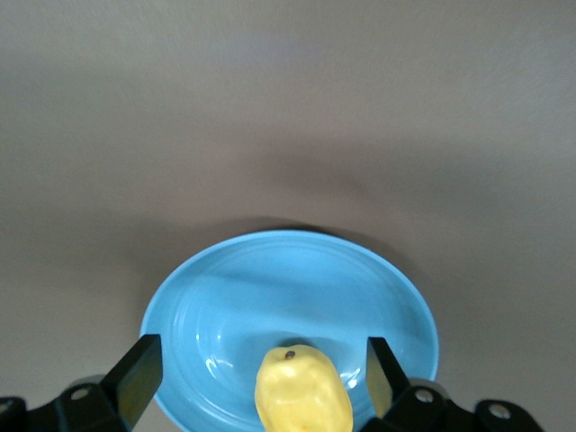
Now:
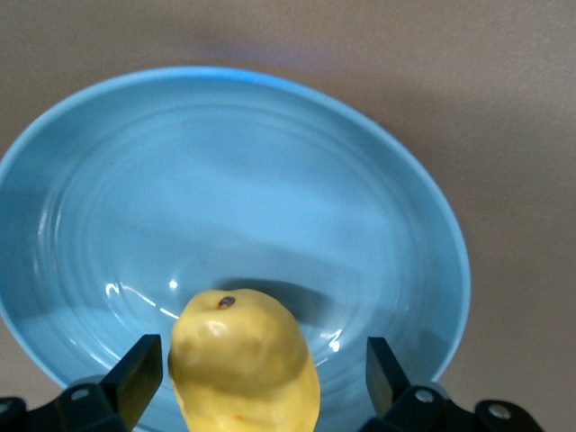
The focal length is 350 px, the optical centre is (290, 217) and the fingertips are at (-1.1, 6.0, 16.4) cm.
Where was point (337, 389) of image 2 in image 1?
[361, 411]
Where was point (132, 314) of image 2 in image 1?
[224, 376]
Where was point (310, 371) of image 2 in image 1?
[344, 394]
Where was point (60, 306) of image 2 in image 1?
[178, 378]
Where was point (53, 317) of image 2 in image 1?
[175, 385]
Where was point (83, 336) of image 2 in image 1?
[194, 395]
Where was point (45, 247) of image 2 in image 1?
[170, 339]
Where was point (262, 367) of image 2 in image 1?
[317, 393]
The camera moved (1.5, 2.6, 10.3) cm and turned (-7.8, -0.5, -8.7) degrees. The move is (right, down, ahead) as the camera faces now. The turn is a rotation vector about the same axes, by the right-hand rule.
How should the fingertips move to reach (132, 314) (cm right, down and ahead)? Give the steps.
In image 1: (224, 376)
Lens distortion: small
With the camera's turn undone = (224, 376) rotated by (7.8, 0.5, 8.7) degrees = (212, 311)
Shift in x = 212 − 132 = 80 px
Pixels from centre = 212 − 290 = -78 px
Depth = (focal length × move right − pixels from centre × move ahead) ÷ shift = (350 × 1.5 − (-78) × 10.3) ÷ 80 = (525 − (-803.4)) ÷ 80 = 1328.4 ÷ 80 = 16.6 cm
Right of the camera = (x − centre x) × depth ÷ focal length = (132 − 290) × 16.6 ÷ 350 = -7.5 cm
Down from the camera = (y − centre y) × depth ÷ focal length = (314 − 217) × 16.6 ÷ 350 = 4.6 cm
From the fingertips = (right, down, depth) − fingertips = (-7.5, 4.6, 16.6) − (-1.1, 6.0, 16.4) = (-6.4, -1.4, 0.2) cm
Would the fingertips close on that exact spot? no
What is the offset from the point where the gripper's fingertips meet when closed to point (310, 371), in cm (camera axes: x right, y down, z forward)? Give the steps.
In image 1: (344, 394)
Lens distortion: small
With the camera's turn undone = (344, 394) rotated by (7.8, 0.5, 8.7) degrees = (322, 344)
Shift in y = 344 − 371 = -27 px
Pixels from centre = 344 − 217 = 127 px
Depth = (focal length × move down − pixels from centre × move ahead) ÷ shift = (350 × 2.6 − 127 × 10.3) ÷ (-27) = (910 − 1308.1) ÷ (-27) = -398.1 ÷ (-27) = 14.7 cm
Right of the camera = (x − centre x) × depth ÷ focal length = (310 − 290) × 14.7 ÷ 350 = 0.8 cm
Down from the camera = (y − centre y) × depth ÷ focal length = (371 − 217) × 14.7 ÷ 350 = 6.5 cm
From the fingertips = (right, down, depth) − fingertips = (0.8, 6.5, 14.7) − (-1.1, 6.0, 16.4) = (1.9, 0.5, -1.7) cm
Would the fingertips close on that exact spot? yes
